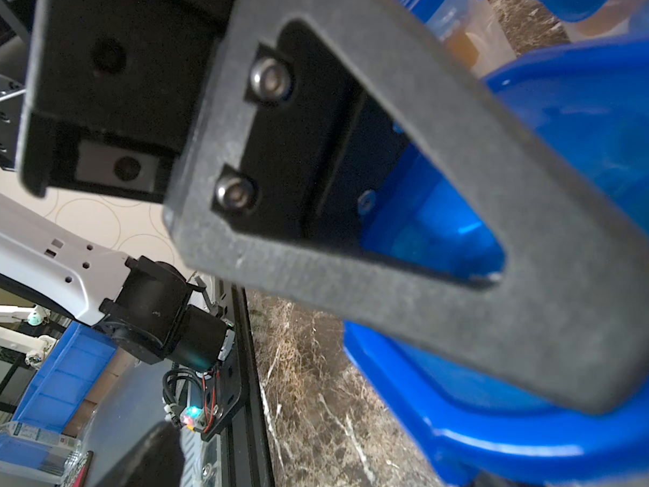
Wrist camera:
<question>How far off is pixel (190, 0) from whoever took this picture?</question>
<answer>Approx. 61 millimetres.</answer>
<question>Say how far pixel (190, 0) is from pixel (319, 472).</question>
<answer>Approx. 279 millimetres.</answer>
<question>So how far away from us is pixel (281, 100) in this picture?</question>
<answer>Approx. 66 millimetres.</answer>
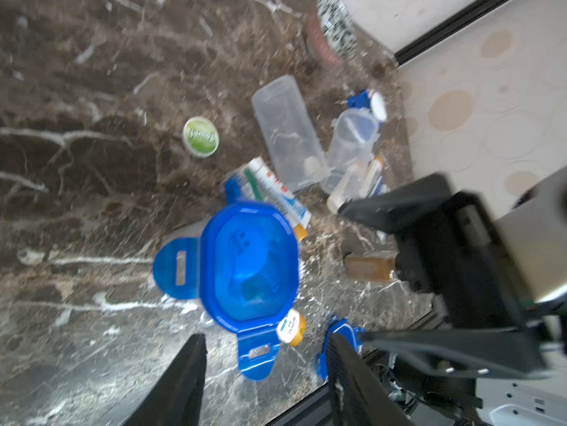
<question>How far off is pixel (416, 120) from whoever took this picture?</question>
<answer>Approx. 785 millimetres.</answer>
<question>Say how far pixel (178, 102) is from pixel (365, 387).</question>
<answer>Approx. 321 millimetres.</answer>
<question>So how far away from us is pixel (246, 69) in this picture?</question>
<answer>Approx. 367 millimetres.</answer>
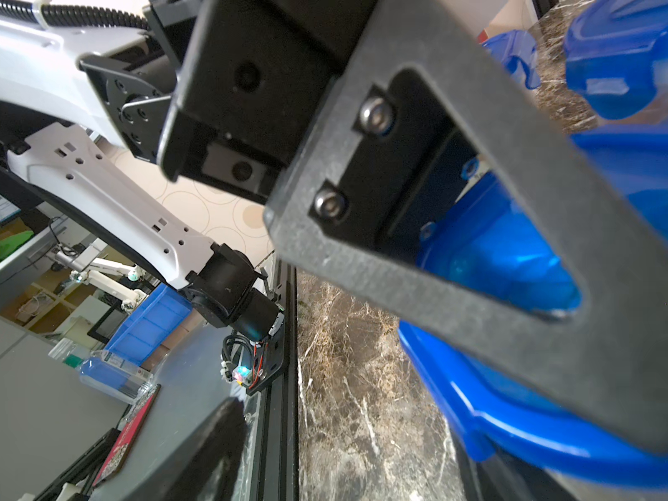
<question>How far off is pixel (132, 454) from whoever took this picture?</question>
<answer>Approx. 528 millimetres.</answer>
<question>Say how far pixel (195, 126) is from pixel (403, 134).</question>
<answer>Approx. 50 millimetres.</answer>
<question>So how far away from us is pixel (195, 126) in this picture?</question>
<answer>Approx. 69 millimetres.</answer>
